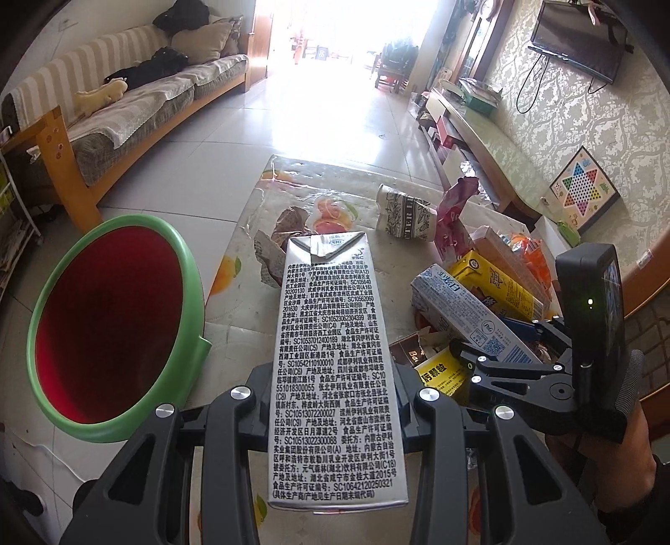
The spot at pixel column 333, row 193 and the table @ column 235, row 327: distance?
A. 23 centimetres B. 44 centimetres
A
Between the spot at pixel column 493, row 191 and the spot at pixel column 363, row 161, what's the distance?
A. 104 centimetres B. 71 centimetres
B
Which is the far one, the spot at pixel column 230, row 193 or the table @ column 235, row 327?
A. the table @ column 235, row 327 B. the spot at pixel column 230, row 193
B
